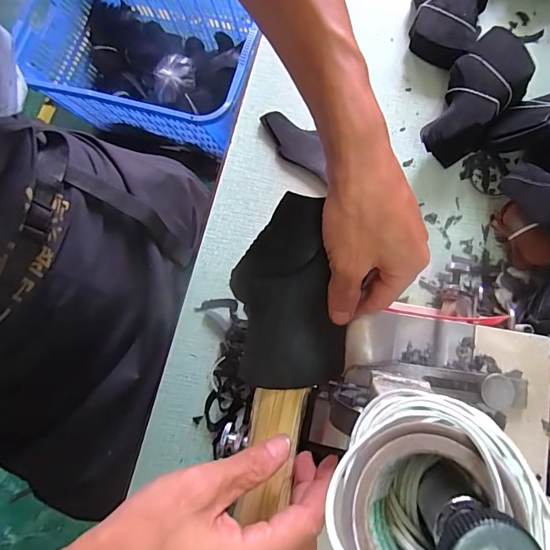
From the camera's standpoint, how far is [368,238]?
0.233 metres

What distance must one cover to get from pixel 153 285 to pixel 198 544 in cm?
29.2

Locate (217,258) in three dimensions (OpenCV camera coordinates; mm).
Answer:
(-61, -21, 478)

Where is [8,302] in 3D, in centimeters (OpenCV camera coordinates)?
(-20.6, 1.9, 36.3)

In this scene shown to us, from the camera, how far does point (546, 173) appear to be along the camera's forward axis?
0.365 metres

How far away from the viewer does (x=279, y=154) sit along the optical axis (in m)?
0.484

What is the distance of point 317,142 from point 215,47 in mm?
1057

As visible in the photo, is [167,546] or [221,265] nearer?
[167,546]

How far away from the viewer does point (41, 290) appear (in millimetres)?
380

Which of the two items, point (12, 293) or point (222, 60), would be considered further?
point (222, 60)

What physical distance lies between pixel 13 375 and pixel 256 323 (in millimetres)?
234

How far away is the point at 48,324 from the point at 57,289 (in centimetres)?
3.1

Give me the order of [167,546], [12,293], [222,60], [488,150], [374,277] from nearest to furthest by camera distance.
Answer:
[167,546] < [374,277] < [12,293] < [488,150] < [222,60]

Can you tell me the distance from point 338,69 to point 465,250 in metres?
0.301

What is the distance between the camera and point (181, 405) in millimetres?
460

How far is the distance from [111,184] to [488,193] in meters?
0.417

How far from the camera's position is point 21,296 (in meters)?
0.369

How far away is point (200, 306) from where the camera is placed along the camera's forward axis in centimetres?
47.2

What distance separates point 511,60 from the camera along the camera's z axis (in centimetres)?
40.0

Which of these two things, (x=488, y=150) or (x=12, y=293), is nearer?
(x=12, y=293)

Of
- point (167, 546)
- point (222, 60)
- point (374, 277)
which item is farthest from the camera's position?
point (222, 60)

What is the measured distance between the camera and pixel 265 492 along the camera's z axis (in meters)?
0.288

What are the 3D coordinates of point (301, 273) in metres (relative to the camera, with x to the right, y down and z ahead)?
(0.020, -0.002, 0.281)
